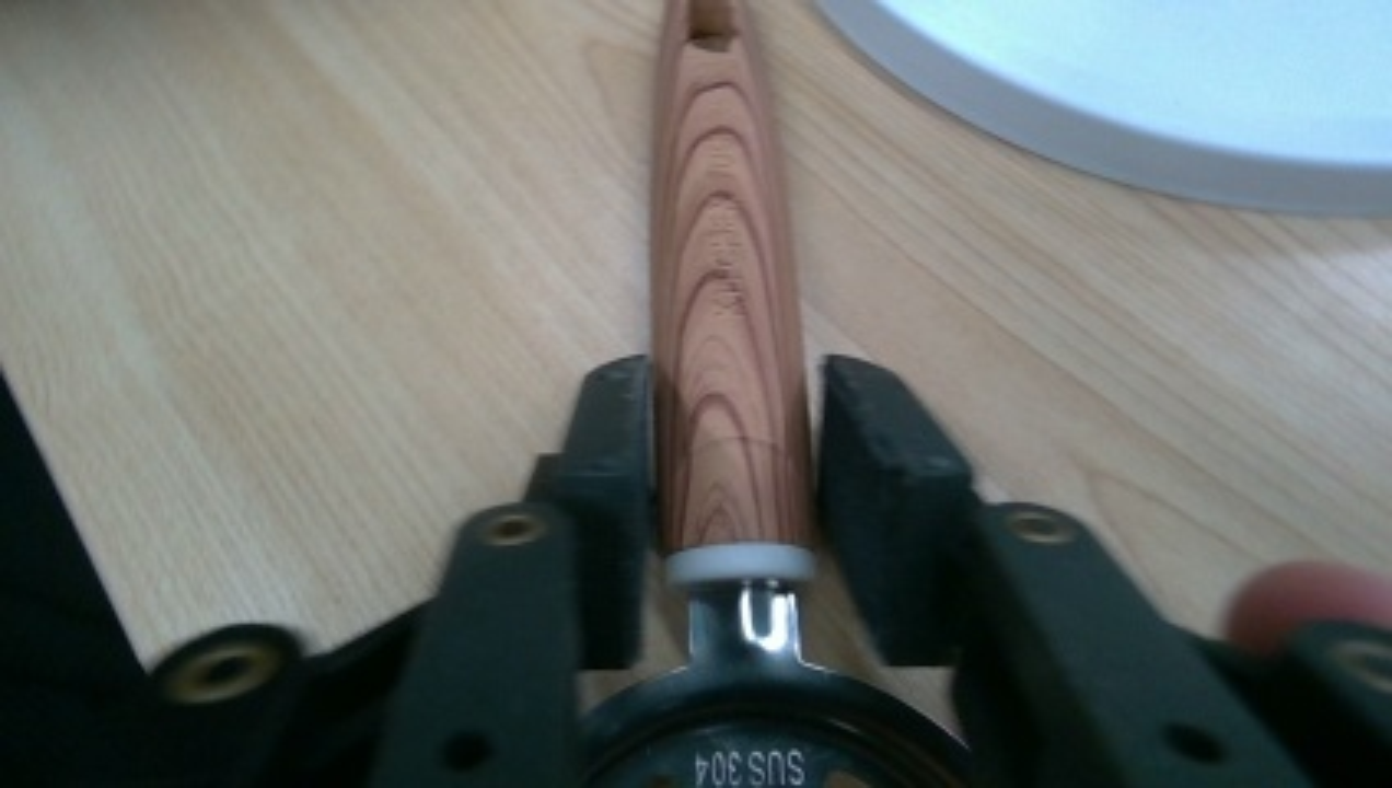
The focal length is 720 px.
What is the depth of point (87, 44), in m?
0.16
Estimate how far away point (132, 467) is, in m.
0.12
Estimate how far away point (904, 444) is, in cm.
7.5
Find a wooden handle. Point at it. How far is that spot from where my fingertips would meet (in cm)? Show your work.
Where the fingertips would meet: pixel (750, 435), depth ≈ 11.2 cm
Wooden handle: pixel (727, 329), depth ≈ 9.2 cm
Ahead = object depth - fingertip depth = 9.2 - 11.2 = -2.0 cm
Right of the fingertips ≈ -0.5 cm
Down from the fingertips ≈ -1.5 cm
Distance = sqrt(ahead^2 + right^2 + down^2) = sqrt((-2.0)^2 + (-0.5)^2 + (-1.5)^2) = 2.5 cm
